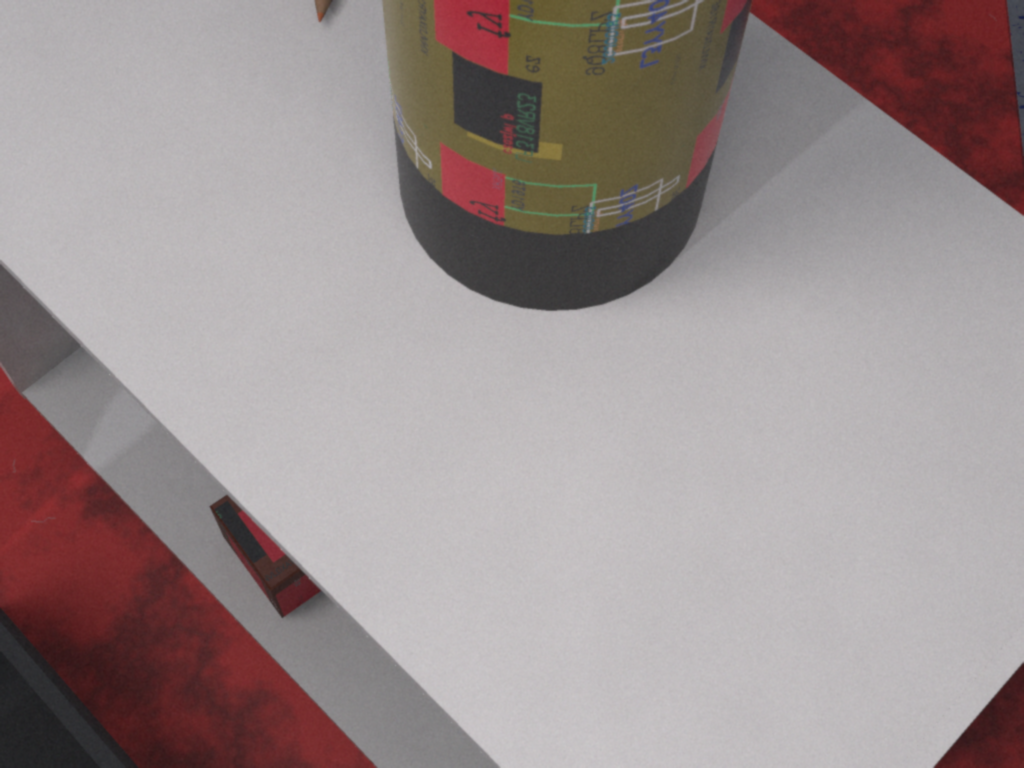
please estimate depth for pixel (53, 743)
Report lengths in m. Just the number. 0.578
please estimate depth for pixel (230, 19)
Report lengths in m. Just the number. 0.447
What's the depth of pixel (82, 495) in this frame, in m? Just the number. 0.627
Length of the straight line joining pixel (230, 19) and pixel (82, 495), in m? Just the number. 0.260
